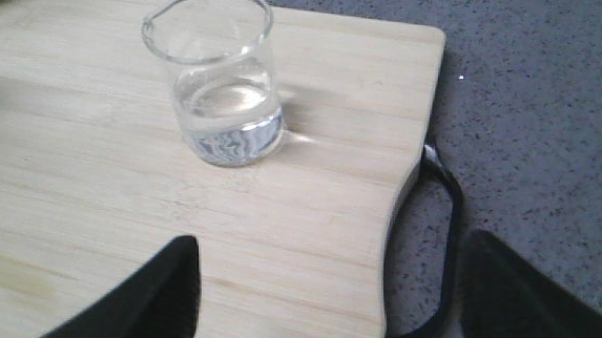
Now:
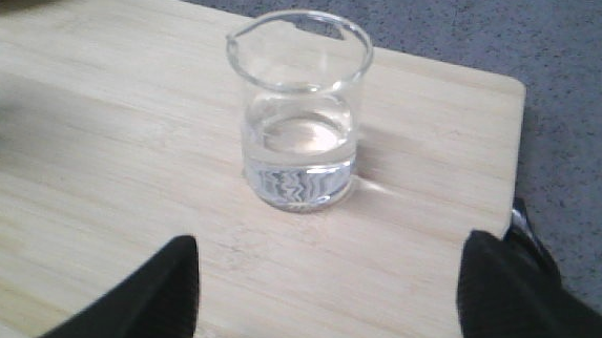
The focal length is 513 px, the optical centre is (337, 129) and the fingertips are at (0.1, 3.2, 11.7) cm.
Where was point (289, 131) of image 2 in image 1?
[215, 98]
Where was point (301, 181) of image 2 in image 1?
[232, 140]
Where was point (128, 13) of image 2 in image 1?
[77, 3]
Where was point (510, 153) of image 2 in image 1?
[426, 97]
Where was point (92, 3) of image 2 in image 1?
out of view
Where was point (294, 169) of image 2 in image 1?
[224, 131]
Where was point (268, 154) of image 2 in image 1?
[199, 121]
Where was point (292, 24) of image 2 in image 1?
[204, 3]
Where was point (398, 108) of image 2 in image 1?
[327, 66]
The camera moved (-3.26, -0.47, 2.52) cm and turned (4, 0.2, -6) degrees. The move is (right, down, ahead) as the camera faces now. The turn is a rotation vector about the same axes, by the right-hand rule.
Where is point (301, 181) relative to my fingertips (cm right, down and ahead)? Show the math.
In image 1: (232, 140)
Lens distortion: small
With the camera's turn undone = (232, 140) rotated by (-4, -0.2, 6) degrees = (227, 165)
Parallax in x = 227 - 301 = -74 px
Pixels from centre = 227 - 337 = -110 px
Depth = (focal length * move right - pixels from centre * move ahead) / parallax = (513 * (-3.26) - (-110) * 2.52) / (-74) = (-1672.38 - (-277.2)) / (-74) = -1395.18 / (-74) = 18.9 cm
Right of the camera = (x - centre x) * depth / focal length = (301 - 337) * 18.9 / 513 = -1.3 cm
Down from the camera = (y - centre y) * depth / focal length = (181 - 129) * 18.9 / 513 = 1.9 cm
Offset = (right, down, depth) - fingertips = (-1.3, 1.9, 18.9) - (0.1, 3.2, 11.7) = (-1.4, -1.3, 7.2) cm
Would closing now pinch that exact spot? no
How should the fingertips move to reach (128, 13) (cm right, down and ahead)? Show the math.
In image 1: (77, 3)
Lens distortion: small
With the camera's turn undone = (77, 3) rotated by (-4, -0.2, 6) degrees = (92, 14)
Parallax in x = 92 - 128 = -36 px
Pixels from centre = 92 - 337 = -245 px
Depth = (focal length * move right - pixels from centre * move ahead) / parallax = (513 * (-3.26) - (-245) * 2.52) / (-36) = (-1672.38 - (-617.4)) / (-36) = -1054.98 / (-36) = 29.3 cm
Right of the camera ~ -11.7 cm
Down from the camera ~ -6.6 cm
Offset = (right, down, depth) - fingertips = (-11.7, -6.6, 29.3) - (0.1, 3.2, 11.7) = (-11.8, -9.8, 17.6) cm
Would closing now pinch that exact spot? no
